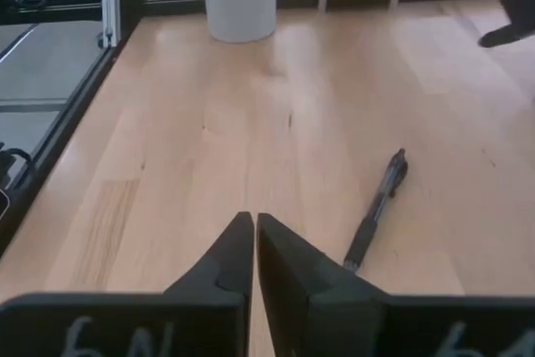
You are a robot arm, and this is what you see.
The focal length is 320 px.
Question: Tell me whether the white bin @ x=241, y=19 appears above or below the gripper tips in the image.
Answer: above

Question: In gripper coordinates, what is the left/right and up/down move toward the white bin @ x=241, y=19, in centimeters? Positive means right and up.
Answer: (0.9, 10.6)

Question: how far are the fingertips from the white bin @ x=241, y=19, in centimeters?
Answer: 40.1

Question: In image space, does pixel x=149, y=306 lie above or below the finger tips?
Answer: below

